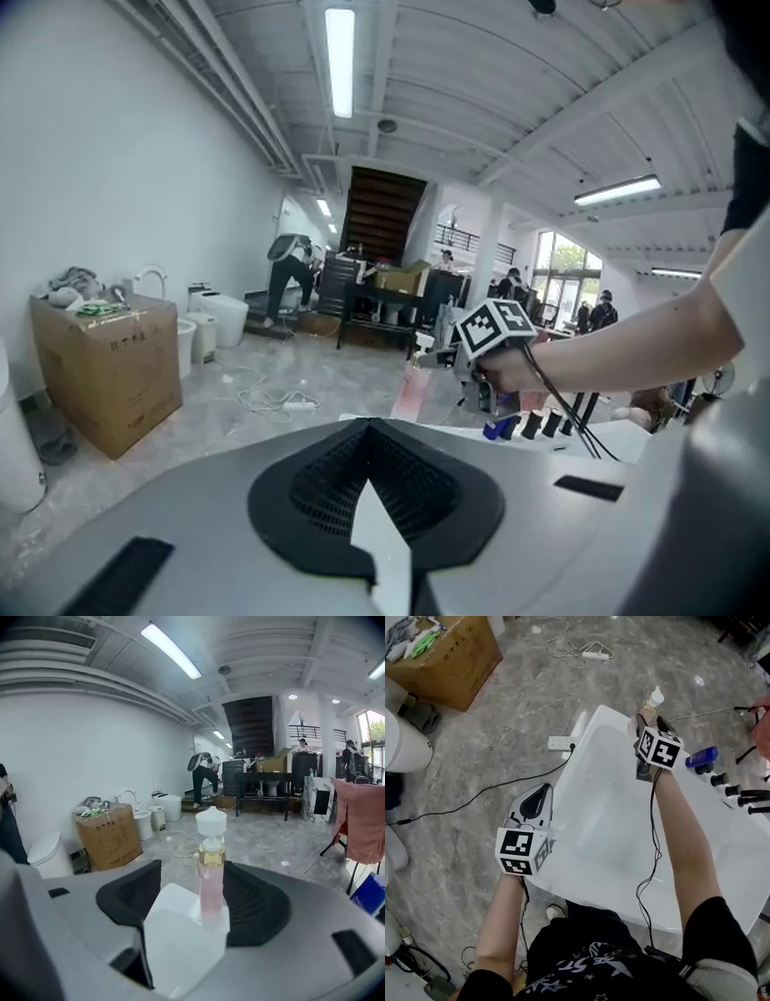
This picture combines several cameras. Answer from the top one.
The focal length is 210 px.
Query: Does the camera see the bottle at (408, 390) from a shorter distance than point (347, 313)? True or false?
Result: true
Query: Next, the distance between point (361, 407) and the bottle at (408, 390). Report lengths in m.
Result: approx 1.169m
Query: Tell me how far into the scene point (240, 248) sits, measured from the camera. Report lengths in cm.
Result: Somewhere near 258.4cm.
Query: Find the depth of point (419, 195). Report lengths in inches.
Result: Roughly 136.5in from the viewpoint.
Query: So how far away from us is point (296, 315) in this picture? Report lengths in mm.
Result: It's roughly 2835mm from the lens.
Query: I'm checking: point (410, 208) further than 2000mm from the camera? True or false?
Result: true
